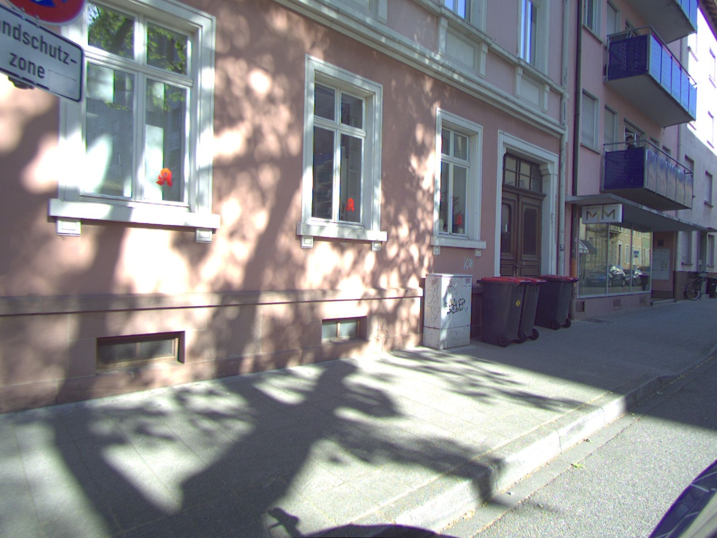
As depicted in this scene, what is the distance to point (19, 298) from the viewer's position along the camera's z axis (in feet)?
11.3

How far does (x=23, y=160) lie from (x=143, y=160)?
3.33 ft

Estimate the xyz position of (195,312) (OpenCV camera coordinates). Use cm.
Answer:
(-164, 42, 442)

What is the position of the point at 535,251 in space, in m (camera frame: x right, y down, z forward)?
(3.87, -0.36, 9.84)

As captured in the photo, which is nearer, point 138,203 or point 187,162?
point 138,203

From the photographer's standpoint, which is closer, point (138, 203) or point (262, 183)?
point (138, 203)

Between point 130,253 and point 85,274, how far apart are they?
41 cm

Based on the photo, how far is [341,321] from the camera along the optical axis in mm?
5888

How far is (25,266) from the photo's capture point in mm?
3530

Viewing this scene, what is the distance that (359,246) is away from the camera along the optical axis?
5965 millimetres

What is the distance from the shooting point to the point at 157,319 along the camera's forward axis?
417 centimetres

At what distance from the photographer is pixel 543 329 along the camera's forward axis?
878 cm

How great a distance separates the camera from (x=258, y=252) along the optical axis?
4.99m

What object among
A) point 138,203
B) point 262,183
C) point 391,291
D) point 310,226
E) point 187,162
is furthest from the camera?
point 391,291

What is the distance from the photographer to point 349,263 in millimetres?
5871

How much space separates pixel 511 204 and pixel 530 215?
2.62 ft

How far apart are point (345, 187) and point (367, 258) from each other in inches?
47.9

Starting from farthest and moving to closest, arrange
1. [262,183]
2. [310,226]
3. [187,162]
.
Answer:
[310,226]
[262,183]
[187,162]

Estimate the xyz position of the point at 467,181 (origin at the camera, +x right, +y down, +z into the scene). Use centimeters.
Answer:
(194, -150, 798)

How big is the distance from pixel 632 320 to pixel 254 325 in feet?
31.5

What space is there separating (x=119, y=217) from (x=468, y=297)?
5.03m

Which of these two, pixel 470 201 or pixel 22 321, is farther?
pixel 470 201

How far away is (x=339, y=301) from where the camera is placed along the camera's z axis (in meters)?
5.66
